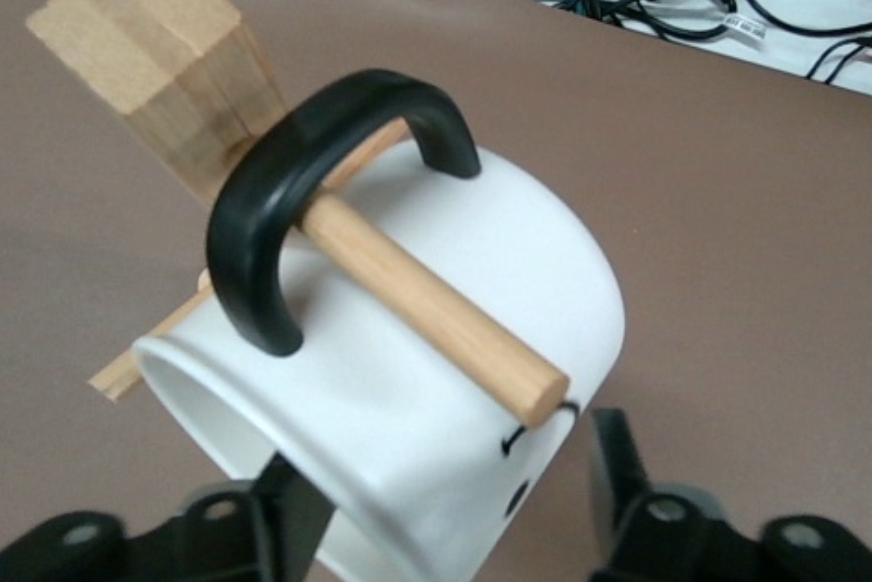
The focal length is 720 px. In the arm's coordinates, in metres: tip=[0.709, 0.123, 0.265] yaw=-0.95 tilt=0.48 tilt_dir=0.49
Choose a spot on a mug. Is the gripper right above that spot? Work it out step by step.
Mug: pixel (409, 411)
Going straight down, the gripper lands at: (462, 468)
Error right in the picture: about -0.010 m
Error up in the picture: about 0.010 m
Picture right, in the arm's axes = (cos(yaw), sin(yaw)) = (cos(-0.95), sin(-0.95)) = (0.582, -0.813)
Picture up, in the arm's axes = (-sin(yaw), cos(yaw)) = (0.813, 0.582)
Move = error right * picture right + error up * picture up = -0.010 * (0.582, -0.813) + 0.010 * (0.813, 0.582) = (0.002, 0.014) m
Goal = tip + move = (0.709, 0.123) + (0.002, 0.014) = (0.711, 0.137) m
Distance to move = sqrt(0.002^2 + 0.014^2) = 0.014 m
Lined up (within 0.02 m)? 0.014 < 0.02, so yes
